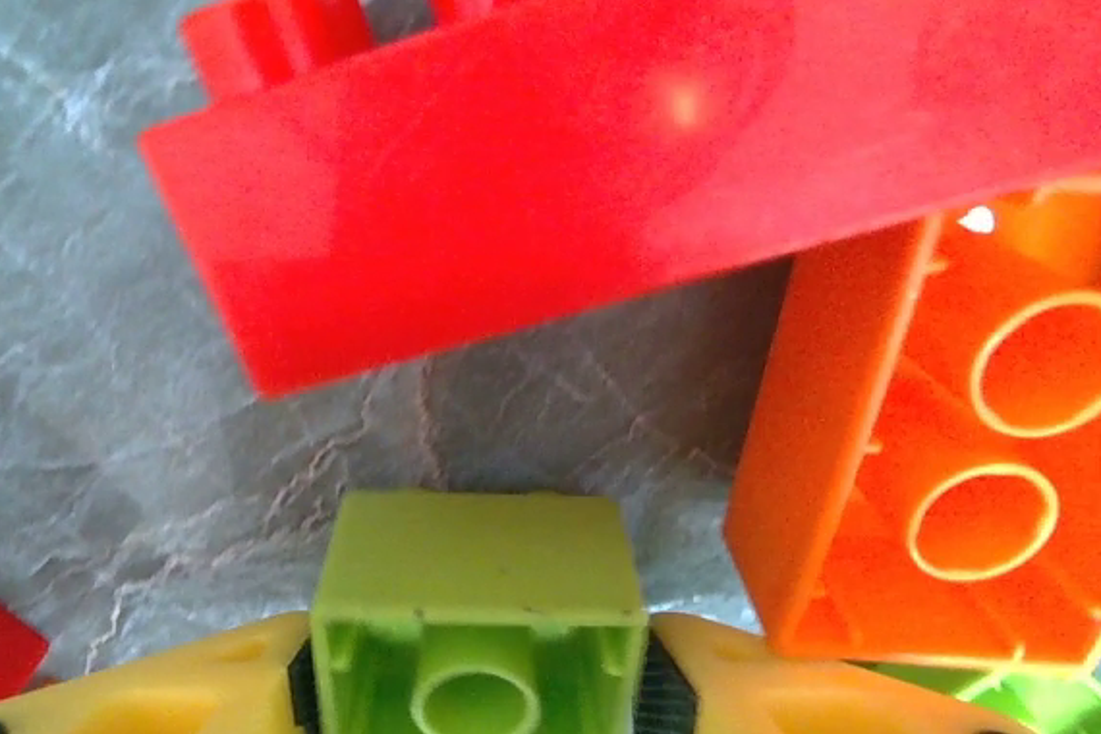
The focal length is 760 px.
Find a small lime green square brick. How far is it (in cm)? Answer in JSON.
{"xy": [481, 619], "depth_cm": 7.1}
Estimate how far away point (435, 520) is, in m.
0.084
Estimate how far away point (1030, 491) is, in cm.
6.7
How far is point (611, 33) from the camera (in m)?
0.042
